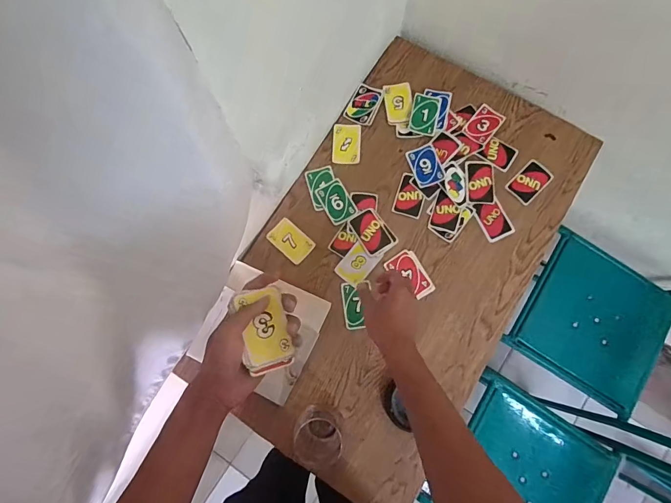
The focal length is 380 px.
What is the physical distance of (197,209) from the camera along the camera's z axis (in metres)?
0.355

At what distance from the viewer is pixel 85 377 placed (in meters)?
0.347

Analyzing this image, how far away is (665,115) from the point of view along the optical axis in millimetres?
711

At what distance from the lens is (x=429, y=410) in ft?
1.440

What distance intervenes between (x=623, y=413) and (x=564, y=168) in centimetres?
62.1

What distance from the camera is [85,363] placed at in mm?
343

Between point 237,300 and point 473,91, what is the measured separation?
641 millimetres

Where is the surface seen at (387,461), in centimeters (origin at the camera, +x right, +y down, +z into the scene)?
(8.7, 35.4, 64.1)

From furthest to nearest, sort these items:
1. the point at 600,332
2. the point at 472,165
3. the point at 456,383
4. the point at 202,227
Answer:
the point at 600,332
the point at 472,165
the point at 456,383
the point at 202,227

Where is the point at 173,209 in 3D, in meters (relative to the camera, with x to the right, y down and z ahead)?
(-0.142, -0.037, 0.334)

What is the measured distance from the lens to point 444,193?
0.733m

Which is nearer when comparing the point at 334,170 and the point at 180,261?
the point at 180,261

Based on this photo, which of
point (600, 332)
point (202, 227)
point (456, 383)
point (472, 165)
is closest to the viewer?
point (202, 227)

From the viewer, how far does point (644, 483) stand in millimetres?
1233

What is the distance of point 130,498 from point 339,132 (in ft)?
2.163

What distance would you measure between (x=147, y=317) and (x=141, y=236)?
4.04 inches

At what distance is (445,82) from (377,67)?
14.6 centimetres

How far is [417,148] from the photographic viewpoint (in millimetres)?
758

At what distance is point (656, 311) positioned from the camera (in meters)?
0.913

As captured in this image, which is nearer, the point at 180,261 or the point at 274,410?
the point at 180,261

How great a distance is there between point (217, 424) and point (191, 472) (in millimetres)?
49

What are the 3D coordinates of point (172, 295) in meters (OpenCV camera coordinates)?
(-0.170, 0.046, 0.398)

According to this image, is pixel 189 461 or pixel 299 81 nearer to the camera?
pixel 189 461
